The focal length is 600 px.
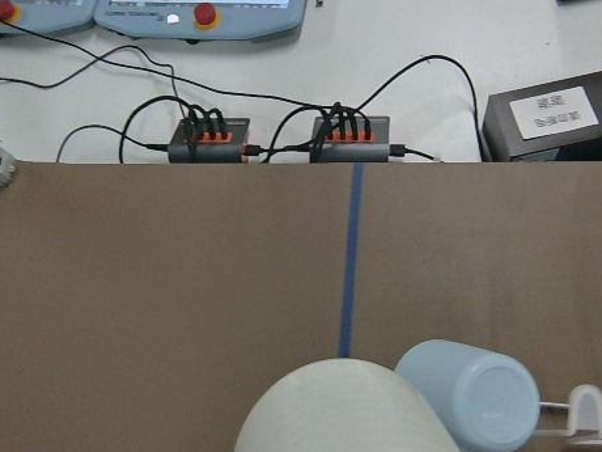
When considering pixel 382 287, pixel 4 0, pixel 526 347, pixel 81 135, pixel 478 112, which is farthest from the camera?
pixel 4 0

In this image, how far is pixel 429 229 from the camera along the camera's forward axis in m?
0.57

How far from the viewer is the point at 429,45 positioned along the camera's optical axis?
0.78 m

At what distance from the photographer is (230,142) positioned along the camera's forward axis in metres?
0.73

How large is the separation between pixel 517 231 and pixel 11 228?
511mm

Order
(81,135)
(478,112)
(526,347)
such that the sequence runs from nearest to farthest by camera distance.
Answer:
(526,347) < (478,112) < (81,135)

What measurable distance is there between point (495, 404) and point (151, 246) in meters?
0.38

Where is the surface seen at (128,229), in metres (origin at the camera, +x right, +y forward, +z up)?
(-0.174, 0.620, -0.004)

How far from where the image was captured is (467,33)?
0.78 meters

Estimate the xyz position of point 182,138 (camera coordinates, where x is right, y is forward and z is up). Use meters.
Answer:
(-0.144, 0.738, 0.107)

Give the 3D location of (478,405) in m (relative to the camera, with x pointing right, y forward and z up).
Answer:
(0.104, 0.356, -0.105)

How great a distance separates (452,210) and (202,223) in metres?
0.25

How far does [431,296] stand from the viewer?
546 millimetres

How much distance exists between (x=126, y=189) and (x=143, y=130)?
0.18 m

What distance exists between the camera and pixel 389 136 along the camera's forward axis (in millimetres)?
735

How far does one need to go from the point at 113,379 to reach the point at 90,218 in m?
0.17

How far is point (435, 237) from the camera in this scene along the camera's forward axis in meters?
0.57

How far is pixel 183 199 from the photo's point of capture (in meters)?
0.62

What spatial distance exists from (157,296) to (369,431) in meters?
0.45

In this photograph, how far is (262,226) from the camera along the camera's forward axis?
1.965ft

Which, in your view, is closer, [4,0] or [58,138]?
[58,138]

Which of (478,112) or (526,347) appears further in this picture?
(478,112)
